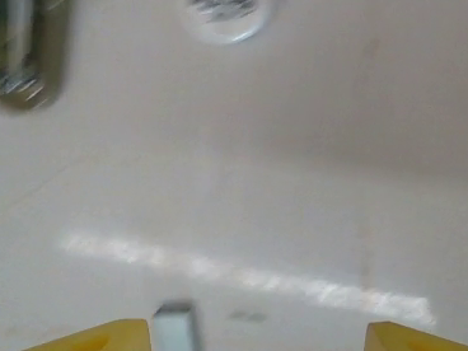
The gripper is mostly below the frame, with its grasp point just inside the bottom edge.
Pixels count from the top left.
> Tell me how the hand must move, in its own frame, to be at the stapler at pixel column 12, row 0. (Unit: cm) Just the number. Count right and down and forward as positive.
(-7.3, -5.0, 8.3)
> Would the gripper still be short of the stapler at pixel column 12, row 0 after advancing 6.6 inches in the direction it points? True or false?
False
